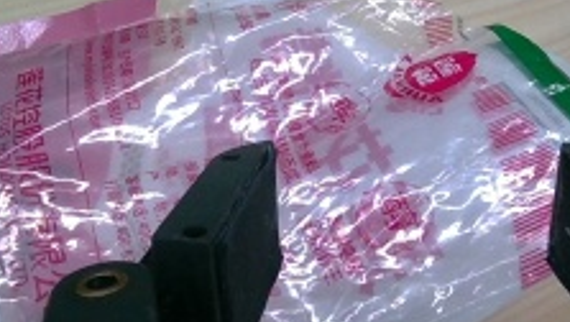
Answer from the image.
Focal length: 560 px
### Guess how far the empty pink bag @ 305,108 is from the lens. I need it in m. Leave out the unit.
0.167

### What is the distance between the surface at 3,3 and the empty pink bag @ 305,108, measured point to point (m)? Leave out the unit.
0.154

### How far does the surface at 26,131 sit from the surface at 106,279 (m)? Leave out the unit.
0.102

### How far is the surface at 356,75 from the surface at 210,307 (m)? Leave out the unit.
0.112

